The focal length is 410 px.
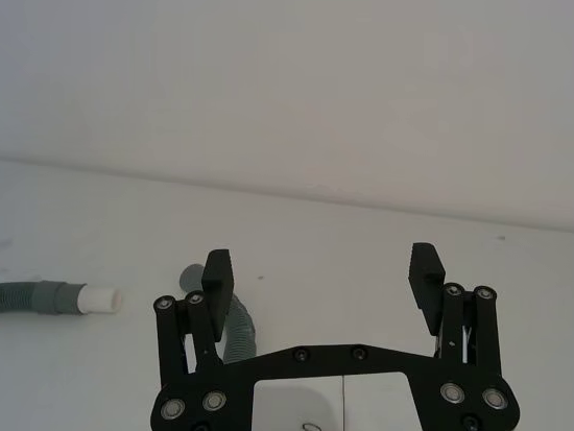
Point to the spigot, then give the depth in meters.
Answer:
(100, 301), 0.347 meters

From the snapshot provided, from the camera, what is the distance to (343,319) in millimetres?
359

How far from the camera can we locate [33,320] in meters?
0.356

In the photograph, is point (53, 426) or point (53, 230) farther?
point (53, 230)

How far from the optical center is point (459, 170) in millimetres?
434

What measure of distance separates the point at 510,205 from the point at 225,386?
0.428 meters

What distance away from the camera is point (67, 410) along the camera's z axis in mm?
300

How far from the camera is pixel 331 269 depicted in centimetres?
41.3

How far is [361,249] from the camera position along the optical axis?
44.0 cm

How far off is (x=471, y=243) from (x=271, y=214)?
0.748 ft

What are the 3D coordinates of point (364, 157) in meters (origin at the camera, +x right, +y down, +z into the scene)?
(0.088, -0.066, 0.460)

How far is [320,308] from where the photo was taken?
37.0 centimetres

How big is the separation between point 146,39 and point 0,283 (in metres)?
0.271

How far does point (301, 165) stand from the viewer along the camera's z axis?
0.488 m

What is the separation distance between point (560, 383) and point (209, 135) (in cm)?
42.2

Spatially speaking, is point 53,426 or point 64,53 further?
point 64,53

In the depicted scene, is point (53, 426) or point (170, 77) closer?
point (53, 426)

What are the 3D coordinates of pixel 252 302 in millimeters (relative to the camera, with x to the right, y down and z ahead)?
(-31, 78, 373)
